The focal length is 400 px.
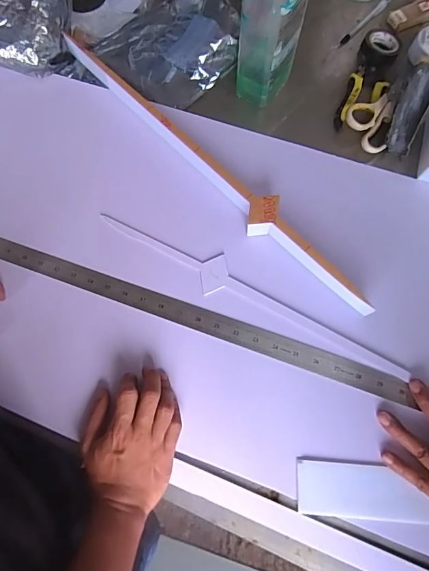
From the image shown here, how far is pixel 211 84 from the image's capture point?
0.595m

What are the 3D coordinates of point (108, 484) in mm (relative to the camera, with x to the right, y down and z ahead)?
(-113, 205, 453)

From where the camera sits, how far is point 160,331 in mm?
516

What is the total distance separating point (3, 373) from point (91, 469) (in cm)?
17.4

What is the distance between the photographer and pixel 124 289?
52.8 centimetres

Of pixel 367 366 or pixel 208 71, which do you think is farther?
pixel 208 71

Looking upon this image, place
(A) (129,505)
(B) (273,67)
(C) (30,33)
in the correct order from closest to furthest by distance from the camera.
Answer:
(A) (129,505) → (B) (273,67) → (C) (30,33)

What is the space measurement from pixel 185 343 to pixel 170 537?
92.0 cm

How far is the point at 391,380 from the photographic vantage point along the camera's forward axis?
1.661 ft

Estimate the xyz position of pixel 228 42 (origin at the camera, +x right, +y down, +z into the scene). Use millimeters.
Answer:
(22, -382, 570)

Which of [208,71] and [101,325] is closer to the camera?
[101,325]

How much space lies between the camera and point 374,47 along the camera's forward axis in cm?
59.5

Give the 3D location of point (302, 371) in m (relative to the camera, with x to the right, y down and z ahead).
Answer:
(0.105, 0.099, 0.505)

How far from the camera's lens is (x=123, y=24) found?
2.020ft

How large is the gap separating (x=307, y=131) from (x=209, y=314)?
0.325 meters

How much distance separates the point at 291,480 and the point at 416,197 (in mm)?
402

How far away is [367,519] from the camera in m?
0.481

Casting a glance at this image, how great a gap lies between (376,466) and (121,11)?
2.578ft

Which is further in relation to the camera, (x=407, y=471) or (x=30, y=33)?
(x=30, y=33)

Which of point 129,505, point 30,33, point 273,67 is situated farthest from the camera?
point 30,33

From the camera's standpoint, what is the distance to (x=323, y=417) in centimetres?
49.9

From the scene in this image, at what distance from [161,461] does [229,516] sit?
0.099m

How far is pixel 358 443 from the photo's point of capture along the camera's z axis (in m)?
0.494
